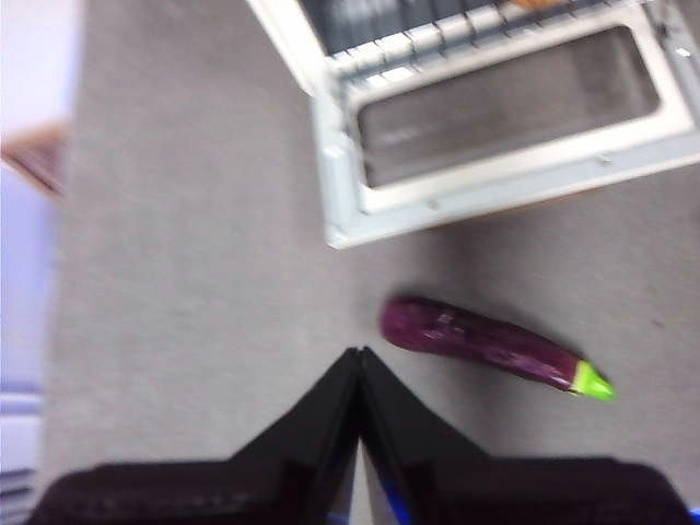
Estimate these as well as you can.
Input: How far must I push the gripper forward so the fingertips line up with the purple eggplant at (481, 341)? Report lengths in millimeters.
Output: 205 millimeters in the pointing direction.
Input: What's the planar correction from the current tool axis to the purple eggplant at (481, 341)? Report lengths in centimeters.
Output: It's 9 centimeters to the right and 10 centimeters down in the gripper's frame.
